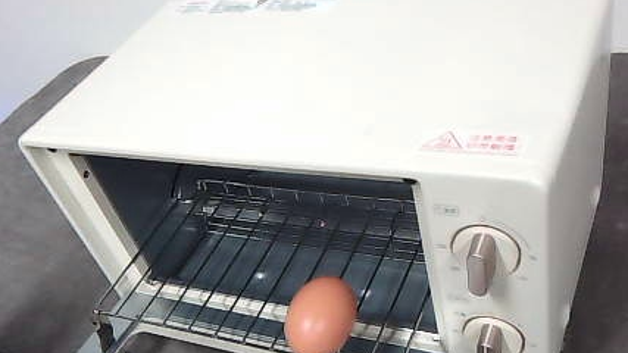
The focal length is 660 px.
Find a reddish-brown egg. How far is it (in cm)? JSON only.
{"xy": [322, 316], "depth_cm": 42.2}
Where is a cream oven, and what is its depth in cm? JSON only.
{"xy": [391, 72], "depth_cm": 40.5}
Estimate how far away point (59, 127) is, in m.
0.46
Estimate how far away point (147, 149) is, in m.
0.41
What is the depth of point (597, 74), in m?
0.40
